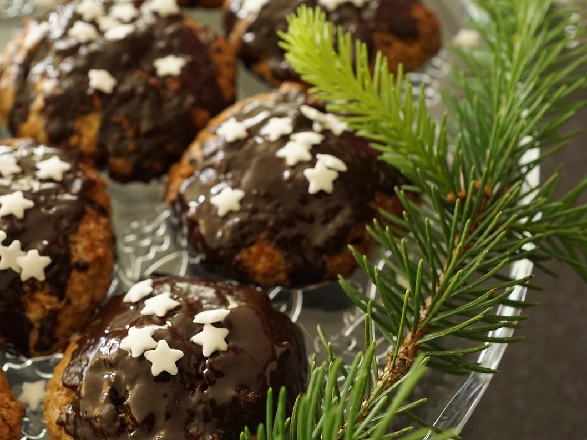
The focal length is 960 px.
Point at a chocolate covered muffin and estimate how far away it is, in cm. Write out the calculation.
Location: (117, 81)
Edge pixels: (0, 81), (232, 81)
Apparent size = 232 − 0 = 232 px
Actual size ≈ 5.8 cm
Distance from the camera = focal length × actual size ÷ apparent size = 960 × 5.8 ÷ 232 = 24.0 cm
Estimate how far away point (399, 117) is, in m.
0.186
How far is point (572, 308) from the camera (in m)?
0.265
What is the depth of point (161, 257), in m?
0.233
